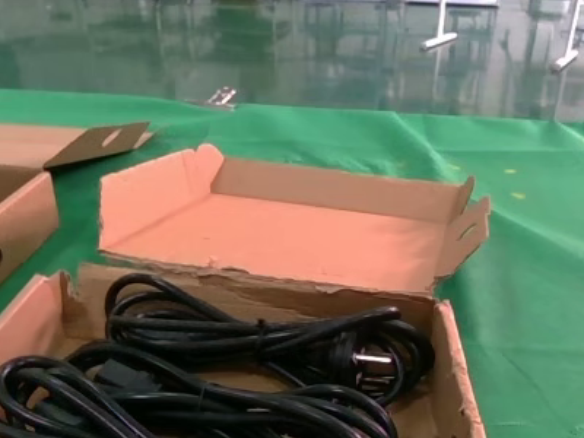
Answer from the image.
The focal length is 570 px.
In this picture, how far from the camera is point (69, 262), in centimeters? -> Approximately 48.0 centimeters
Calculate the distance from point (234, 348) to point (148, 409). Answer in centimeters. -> Approximately 6.0 centimeters
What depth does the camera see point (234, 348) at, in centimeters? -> Approximately 34.1 centimeters
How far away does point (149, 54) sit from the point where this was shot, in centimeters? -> Approximately 337.9 centimeters
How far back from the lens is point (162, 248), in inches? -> Approximately 19.1 inches
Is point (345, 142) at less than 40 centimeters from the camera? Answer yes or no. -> No
